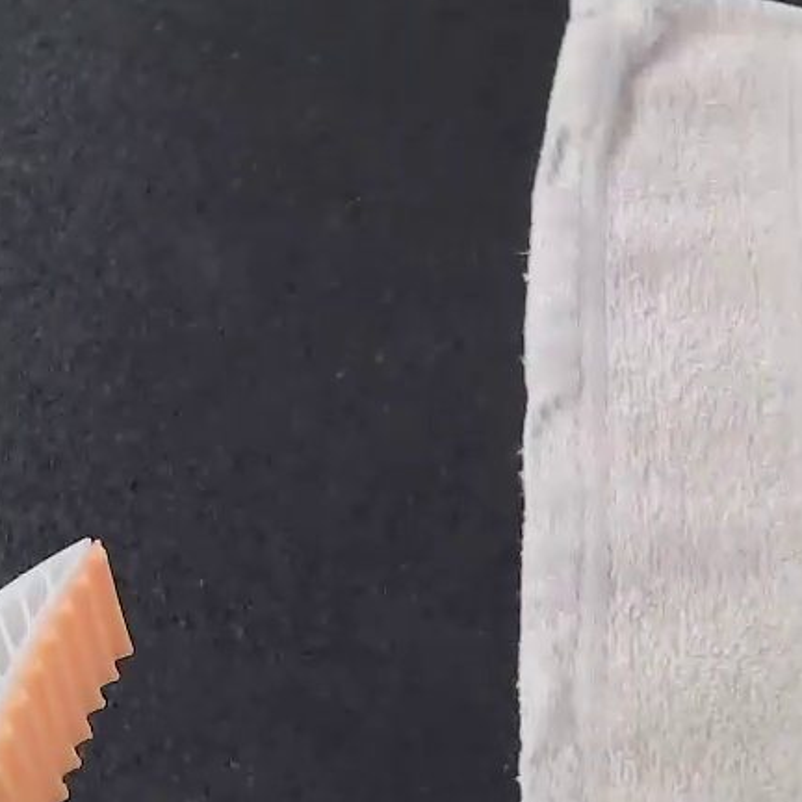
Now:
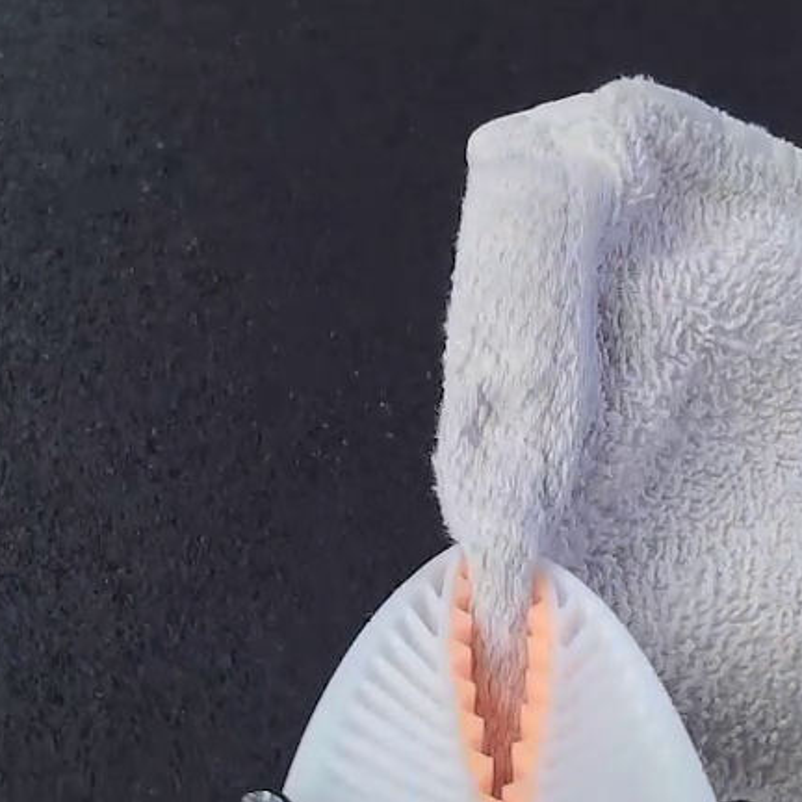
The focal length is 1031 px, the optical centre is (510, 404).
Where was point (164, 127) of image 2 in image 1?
out of view
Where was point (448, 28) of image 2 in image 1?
out of view
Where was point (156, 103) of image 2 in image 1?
out of view
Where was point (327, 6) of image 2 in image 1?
out of view
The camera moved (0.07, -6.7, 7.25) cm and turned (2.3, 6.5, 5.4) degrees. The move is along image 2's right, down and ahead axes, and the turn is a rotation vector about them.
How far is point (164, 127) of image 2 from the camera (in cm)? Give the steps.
Same point in image 1: out of view, so can't triangulate
Depth: about 20.5 cm
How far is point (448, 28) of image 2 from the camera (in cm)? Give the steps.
Same point in image 1: out of view, so can't triangulate
Depth: about 22.1 cm
